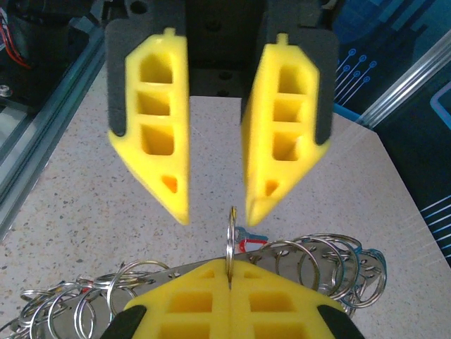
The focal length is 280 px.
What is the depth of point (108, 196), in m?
0.300
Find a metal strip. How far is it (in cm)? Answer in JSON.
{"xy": [437, 56], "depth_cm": 68.5}
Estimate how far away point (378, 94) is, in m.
0.796
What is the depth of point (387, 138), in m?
0.782
